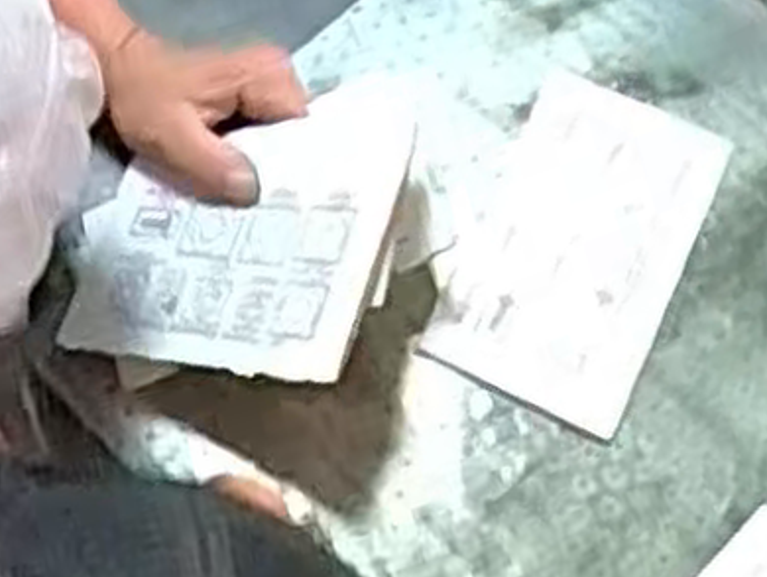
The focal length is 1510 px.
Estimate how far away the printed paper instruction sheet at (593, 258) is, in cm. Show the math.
Edges: (633, 99), (506, 397)
Actual size: about 15.2 cm
Apparent size = sqrt((633 - 506)^2 + (397 - 99)^2) = 324 px
Distance = focal length * actual size / apparent size = 1510 * 15.2 / 324 = 70.8 cm
